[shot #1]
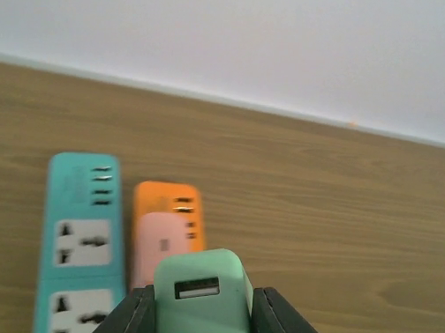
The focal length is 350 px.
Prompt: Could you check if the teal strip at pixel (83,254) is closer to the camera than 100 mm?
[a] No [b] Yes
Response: [a]

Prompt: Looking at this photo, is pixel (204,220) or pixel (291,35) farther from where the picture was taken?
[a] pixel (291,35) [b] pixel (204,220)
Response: [a]

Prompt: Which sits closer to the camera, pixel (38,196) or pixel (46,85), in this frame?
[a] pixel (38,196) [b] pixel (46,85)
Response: [a]

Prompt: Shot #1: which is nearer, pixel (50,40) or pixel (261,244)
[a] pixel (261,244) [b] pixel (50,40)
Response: [a]

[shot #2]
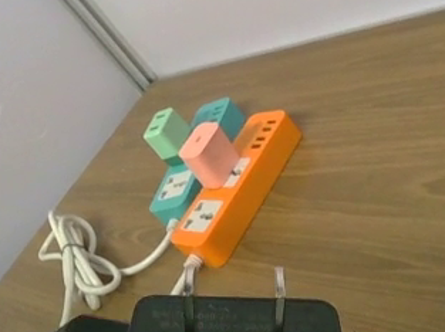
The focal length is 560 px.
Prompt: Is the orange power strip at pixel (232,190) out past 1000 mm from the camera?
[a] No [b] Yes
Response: [a]

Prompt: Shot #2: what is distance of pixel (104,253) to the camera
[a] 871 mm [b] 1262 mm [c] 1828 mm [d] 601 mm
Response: [d]

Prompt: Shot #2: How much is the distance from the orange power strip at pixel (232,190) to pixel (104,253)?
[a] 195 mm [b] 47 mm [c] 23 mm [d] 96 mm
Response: [a]

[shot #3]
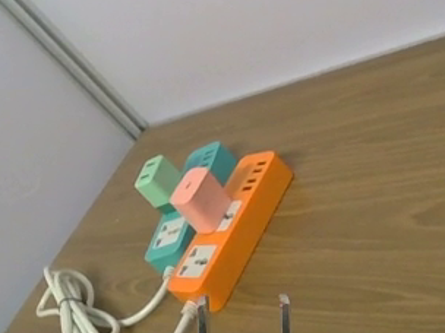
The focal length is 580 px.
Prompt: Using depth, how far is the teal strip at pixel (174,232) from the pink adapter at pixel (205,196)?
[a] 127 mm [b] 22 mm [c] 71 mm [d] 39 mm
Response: [c]

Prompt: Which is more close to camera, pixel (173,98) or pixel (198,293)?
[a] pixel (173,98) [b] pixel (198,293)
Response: [b]

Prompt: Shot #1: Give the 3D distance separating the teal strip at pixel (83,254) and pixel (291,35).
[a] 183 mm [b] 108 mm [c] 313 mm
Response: [c]

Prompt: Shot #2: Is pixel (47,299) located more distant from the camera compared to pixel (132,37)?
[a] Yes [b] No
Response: [b]

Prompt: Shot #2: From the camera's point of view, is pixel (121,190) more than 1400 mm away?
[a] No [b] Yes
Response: [a]

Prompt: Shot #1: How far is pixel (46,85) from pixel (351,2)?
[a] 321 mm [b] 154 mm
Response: [a]

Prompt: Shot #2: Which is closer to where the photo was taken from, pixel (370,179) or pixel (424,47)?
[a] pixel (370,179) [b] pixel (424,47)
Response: [a]

